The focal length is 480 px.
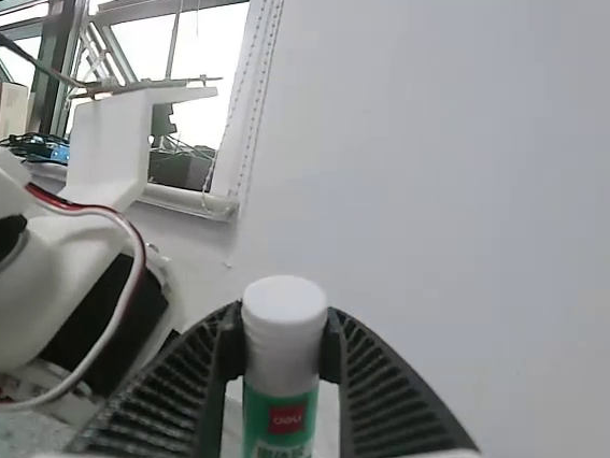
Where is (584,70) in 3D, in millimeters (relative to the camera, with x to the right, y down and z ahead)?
(236, -134, 406)

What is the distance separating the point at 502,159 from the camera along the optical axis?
17.44 inches

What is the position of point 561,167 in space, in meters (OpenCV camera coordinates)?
(0.220, -0.053, 0.414)

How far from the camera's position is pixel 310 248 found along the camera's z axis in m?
0.574

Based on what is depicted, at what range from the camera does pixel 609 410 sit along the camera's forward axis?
0.382 meters

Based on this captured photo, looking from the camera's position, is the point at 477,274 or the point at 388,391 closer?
the point at 388,391

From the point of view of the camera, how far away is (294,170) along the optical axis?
1.947 ft

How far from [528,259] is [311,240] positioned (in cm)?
24.0

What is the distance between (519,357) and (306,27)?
43.3cm

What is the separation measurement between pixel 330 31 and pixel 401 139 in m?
0.164

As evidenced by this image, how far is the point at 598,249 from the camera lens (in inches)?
15.43

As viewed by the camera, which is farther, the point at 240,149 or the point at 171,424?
the point at 240,149

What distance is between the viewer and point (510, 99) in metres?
0.442

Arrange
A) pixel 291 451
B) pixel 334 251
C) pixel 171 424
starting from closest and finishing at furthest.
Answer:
pixel 171 424
pixel 291 451
pixel 334 251

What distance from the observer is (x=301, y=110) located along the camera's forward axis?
59.1cm

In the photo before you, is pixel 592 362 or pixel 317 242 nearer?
pixel 592 362

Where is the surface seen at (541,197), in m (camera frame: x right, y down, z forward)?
(0.207, -0.028, 0.422)

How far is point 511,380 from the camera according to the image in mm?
430

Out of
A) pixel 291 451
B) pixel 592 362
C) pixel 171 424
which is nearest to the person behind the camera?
pixel 171 424

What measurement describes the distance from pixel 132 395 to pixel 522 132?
0.428m

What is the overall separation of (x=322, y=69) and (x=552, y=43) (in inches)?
9.78

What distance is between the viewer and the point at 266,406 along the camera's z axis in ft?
0.414

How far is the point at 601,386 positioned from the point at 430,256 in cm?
17.6
